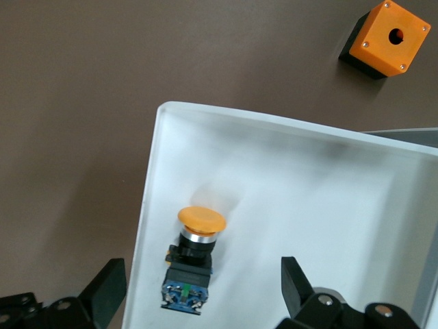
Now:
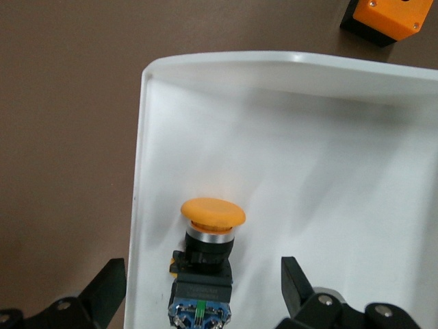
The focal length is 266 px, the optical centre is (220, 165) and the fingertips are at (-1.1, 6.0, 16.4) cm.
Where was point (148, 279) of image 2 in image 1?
[148, 265]
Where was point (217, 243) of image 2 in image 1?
[202, 243]
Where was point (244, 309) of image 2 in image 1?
[220, 294]
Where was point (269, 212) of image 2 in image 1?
[248, 222]
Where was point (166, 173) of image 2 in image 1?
[170, 186]
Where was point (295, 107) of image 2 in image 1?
[279, 145]
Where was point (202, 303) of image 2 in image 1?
[188, 286]
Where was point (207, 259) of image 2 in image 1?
[194, 254]
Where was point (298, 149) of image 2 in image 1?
[275, 176]
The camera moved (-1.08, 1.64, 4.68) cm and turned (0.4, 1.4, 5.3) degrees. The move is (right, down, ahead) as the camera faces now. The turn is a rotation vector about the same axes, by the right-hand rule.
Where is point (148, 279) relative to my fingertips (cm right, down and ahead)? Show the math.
Match in image 1: (148, 265)
Lens distortion: small
Without the rotation = (148, 265) rotated by (-0.4, -1.4, -5.3) degrees = (151, 274)
Parallax in y = 274 − 279 = -5 px, too small to triangulate
Estimated depth ≈ 17.9 cm
Right of the camera = (x − centre x) × depth / focal length = (148 − 220) × 17.9 / 266 = -4.8 cm
Down from the camera = (y − centre y) × depth / focal length = (279 − 165) × 17.9 / 266 = 7.7 cm
From the fingertips = (right, down, depth) − fingertips = (-4.8, 7.7, 17.9) − (-1.1, 6.0, 16.4) = (-3.7, 1.7, 1.5) cm
Between the fingers? no
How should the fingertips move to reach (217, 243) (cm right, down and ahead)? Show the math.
Match in image 1: (202, 243)
Lens distortion: small
Without the rotation = (202, 243) rotated by (-0.4, -1.4, -5.3) degrees = (203, 247)
Parallax in x = 203 − 217 = -14 px
Pixels from centre = 203 − 220 = -17 px
Depth = (focal length × move right − pixels from centre × move ahead) / parallax = (266 × (-1.08) − (-17) × 4.68) / (-14) = (-287.28 − (-79.56)) / (-14) = -207.72 / (-14) = 14.8 cm
Right of the camera = (x − centre x) × depth / focal length = (217 − 220) × 14.8 / 266 = -0.2 cm
Down from the camera = (y − centre y) × depth / focal length = (243 − 165) × 14.8 / 266 = 4.3 cm
From the fingertips = (right, down, depth) − fingertips = (-0.2, 4.3, 14.8) − (-1.1, 6.0, 16.4) = (0.9, -1.7, -1.6) cm
Between the fingers? maybe
